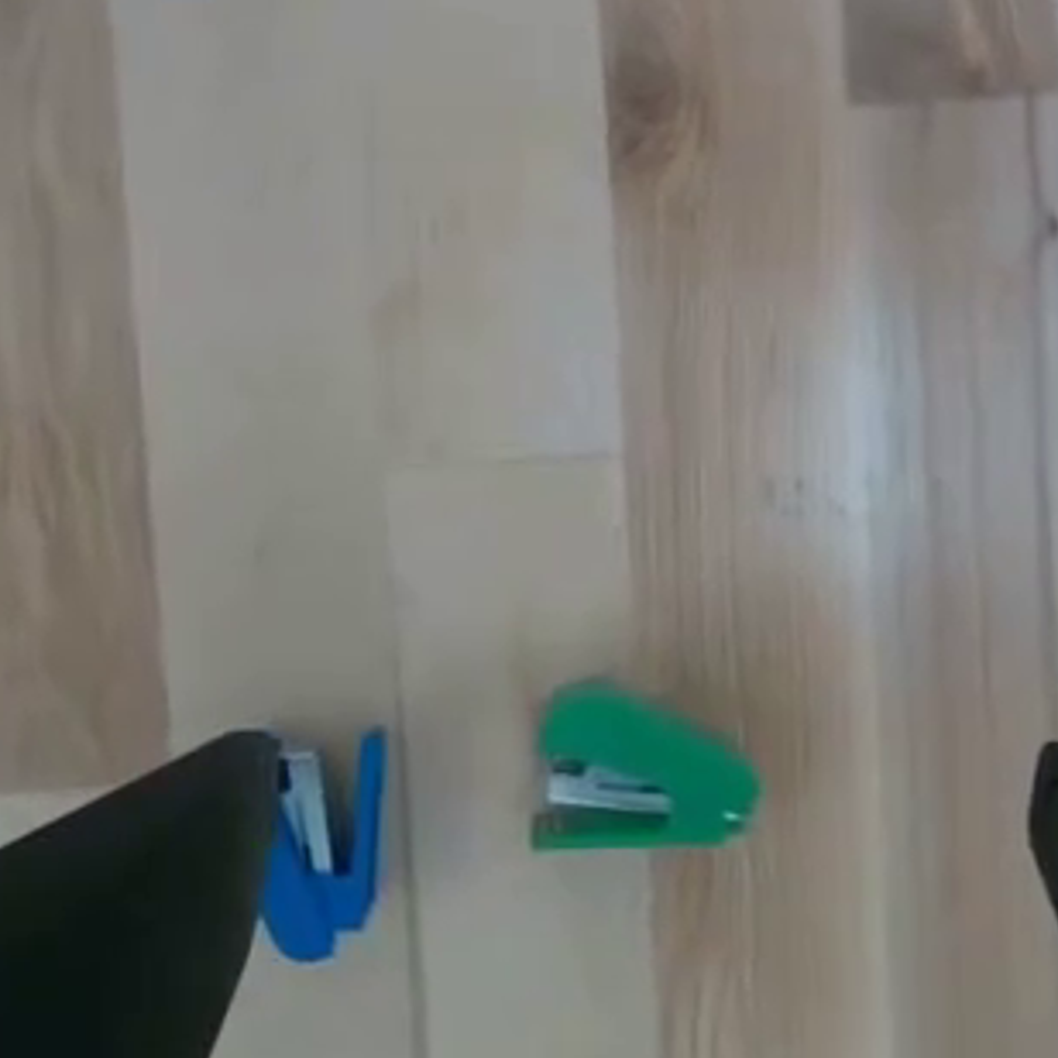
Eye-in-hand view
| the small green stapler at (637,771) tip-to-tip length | 4 cm |
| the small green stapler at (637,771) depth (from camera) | 19 cm |
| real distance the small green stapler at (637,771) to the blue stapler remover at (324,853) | 6 cm |
